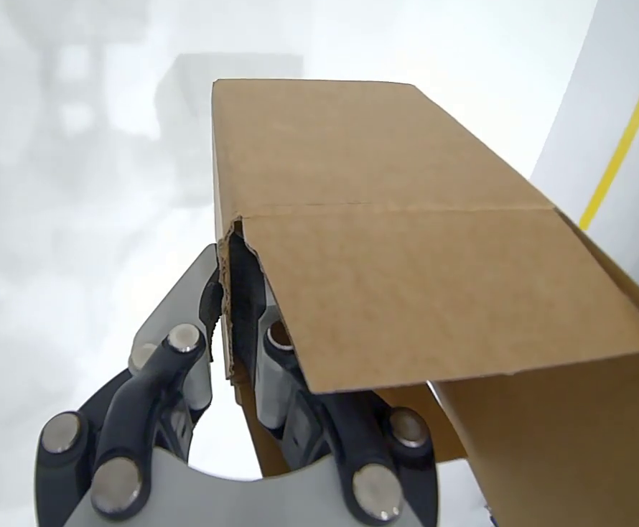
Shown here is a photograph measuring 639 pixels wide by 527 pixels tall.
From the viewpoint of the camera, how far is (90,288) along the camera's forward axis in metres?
0.23

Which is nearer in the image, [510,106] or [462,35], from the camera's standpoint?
[462,35]

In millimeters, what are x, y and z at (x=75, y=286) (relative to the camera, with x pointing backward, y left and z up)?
(-222, 177, -18)

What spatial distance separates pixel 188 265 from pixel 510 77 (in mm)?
303

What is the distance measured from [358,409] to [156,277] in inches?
8.68

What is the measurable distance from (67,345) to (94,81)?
0.20 m

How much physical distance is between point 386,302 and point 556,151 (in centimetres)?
163.7

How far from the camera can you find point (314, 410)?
7.5 cm

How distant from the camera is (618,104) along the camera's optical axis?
142.5 centimetres

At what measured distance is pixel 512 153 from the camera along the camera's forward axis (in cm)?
34.4

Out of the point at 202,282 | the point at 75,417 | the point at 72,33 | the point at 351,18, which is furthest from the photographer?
the point at 351,18

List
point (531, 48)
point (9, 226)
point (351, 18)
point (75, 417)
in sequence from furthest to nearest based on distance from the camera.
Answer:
point (531, 48) → point (351, 18) → point (9, 226) → point (75, 417)

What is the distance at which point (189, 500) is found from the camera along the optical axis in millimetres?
54

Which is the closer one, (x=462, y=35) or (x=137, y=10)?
(x=137, y=10)

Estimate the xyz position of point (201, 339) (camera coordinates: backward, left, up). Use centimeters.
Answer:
(-8.4, 3.0, -2.0)

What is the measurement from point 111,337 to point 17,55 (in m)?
0.20

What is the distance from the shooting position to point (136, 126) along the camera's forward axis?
193mm

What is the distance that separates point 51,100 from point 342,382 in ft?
0.71

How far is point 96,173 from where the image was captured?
19.4 centimetres

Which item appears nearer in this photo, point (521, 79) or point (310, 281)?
point (310, 281)

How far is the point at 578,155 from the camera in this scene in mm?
1467

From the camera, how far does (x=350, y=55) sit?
0.757 feet

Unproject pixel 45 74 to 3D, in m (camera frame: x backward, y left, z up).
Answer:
(-0.157, 0.148, 0.103)
